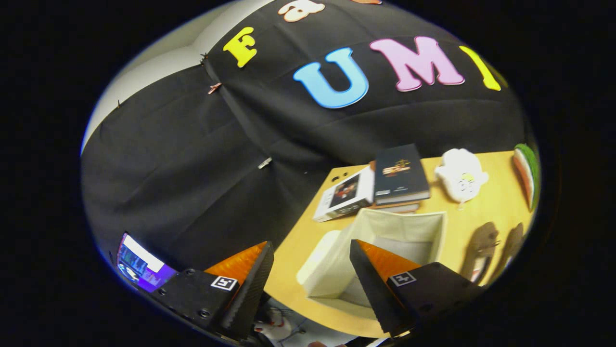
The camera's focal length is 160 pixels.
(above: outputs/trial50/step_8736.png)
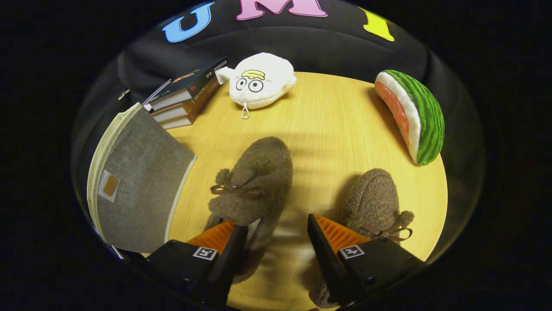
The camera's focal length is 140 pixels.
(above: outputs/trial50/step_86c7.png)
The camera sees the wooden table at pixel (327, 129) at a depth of 10.1 in.
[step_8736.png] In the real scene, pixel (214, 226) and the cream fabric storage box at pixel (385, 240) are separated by 31.6 in, point to point.
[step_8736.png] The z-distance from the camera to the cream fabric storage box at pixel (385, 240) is 14.2 in.
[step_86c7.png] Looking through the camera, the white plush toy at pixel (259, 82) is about 9.7 in away.
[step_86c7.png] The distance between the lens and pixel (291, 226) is 7.0 in.
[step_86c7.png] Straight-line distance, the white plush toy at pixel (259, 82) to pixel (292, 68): 4.9 in.
